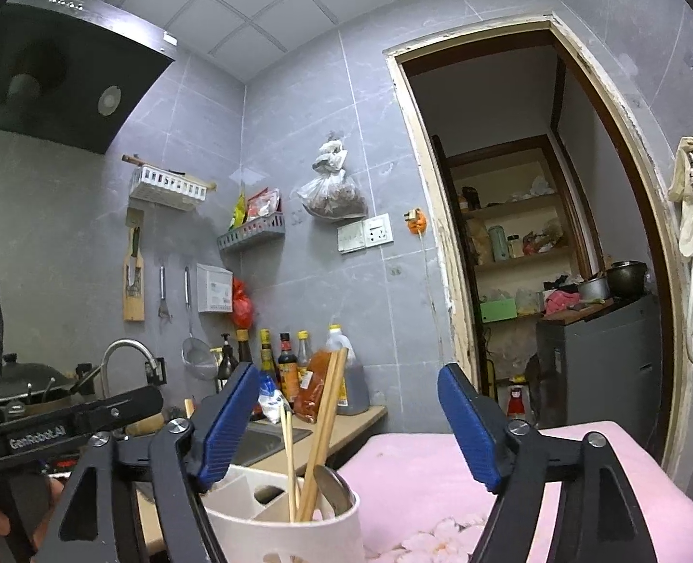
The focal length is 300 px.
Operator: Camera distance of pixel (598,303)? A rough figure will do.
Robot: Approximately 87 cm
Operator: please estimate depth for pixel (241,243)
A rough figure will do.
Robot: Approximately 102 cm
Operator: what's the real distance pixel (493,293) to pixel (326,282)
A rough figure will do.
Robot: Approximately 144 cm
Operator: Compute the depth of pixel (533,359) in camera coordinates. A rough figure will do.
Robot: Approximately 138 cm
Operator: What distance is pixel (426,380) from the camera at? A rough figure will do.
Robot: Approximately 75 cm
